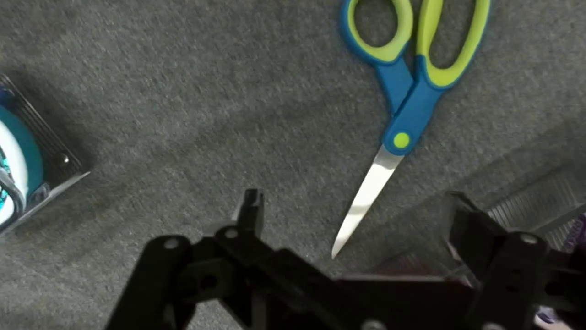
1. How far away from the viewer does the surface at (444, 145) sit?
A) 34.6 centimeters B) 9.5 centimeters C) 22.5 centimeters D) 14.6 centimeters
C
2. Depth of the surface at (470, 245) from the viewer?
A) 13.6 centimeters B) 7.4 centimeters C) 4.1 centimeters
A
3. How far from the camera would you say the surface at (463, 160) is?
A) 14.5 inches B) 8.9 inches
B
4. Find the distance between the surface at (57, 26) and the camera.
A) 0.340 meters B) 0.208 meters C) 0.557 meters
B
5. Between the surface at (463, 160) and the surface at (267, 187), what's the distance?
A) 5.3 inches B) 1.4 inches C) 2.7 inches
A
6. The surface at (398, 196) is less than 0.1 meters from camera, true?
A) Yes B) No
B
